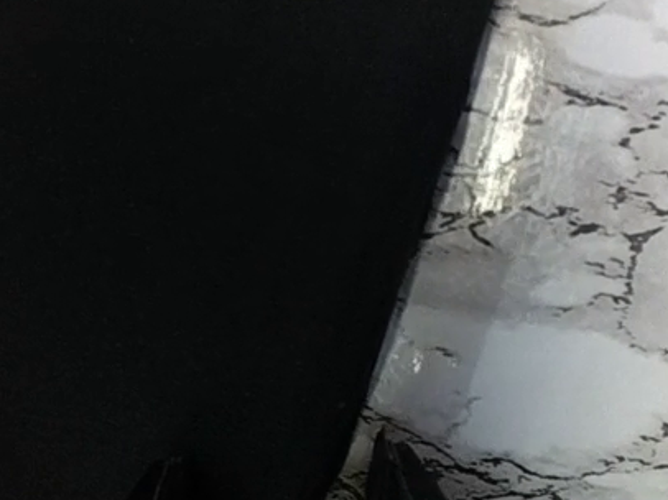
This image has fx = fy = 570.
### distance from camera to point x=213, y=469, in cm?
Roughly 10.1 cm.

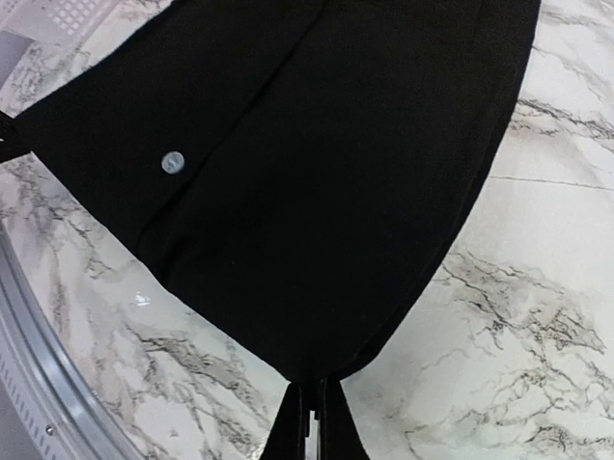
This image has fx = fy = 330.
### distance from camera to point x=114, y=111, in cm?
Roughly 18.5 cm.

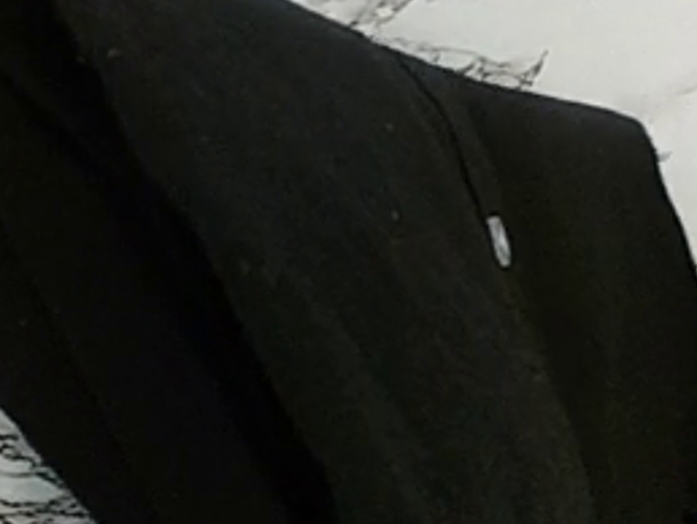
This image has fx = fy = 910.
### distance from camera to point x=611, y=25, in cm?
Roughly 33.2 cm.

